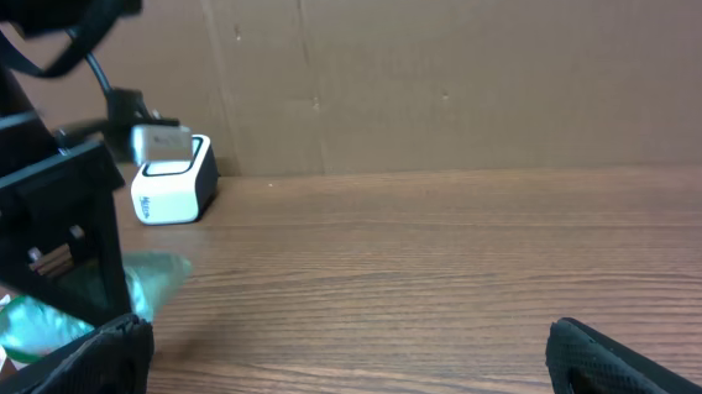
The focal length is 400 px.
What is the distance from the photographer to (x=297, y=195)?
597mm

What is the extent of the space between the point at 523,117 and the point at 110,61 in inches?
25.42

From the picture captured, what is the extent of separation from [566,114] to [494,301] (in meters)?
0.339

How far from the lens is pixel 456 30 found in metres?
0.533

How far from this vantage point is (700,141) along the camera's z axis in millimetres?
541

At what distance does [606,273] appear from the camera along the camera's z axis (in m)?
0.373

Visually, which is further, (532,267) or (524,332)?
(532,267)

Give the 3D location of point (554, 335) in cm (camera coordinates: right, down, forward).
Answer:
(4.8, 3.3, 9.4)

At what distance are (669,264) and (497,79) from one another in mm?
306

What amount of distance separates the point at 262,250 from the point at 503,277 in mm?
266

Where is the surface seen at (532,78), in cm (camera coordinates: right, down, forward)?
(25.0, -16.4, 54.3)

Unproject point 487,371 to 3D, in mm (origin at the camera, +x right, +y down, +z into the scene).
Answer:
(101, 128, 294)

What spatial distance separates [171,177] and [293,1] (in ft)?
0.964

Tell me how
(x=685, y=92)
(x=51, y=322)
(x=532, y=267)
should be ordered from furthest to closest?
(x=685, y=92) > (x=532, y=267) > (x=51, y=322)

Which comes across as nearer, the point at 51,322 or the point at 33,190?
the point at 33,190

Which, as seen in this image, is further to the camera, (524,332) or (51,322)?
(524,332)

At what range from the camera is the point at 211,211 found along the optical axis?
22.81 inches

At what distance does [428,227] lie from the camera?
48.0 cm

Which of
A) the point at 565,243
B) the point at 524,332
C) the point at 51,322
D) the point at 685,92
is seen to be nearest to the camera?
the point at 51,322

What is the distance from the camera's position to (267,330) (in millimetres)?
356

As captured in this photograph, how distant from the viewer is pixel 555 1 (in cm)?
49.7

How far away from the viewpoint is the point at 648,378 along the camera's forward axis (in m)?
0.066

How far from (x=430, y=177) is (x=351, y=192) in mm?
123
